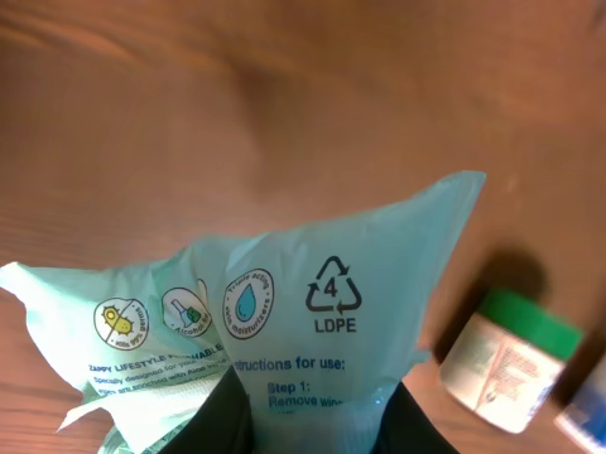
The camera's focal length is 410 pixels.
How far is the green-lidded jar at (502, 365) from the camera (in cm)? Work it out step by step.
Physical size ≈ 8.4 cm
Edge pixels: (474, 411), (540, 306)
Size in pixels = √((540 − 474)² + (411 − 306)²) = 124 px
Depth = focal length × physical size ÷ size in pixels = 410 × 8.4 ÷ 124 = 27.8 cm
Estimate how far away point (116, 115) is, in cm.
28.2
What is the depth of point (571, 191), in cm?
31.1
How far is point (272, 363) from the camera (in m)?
0.077
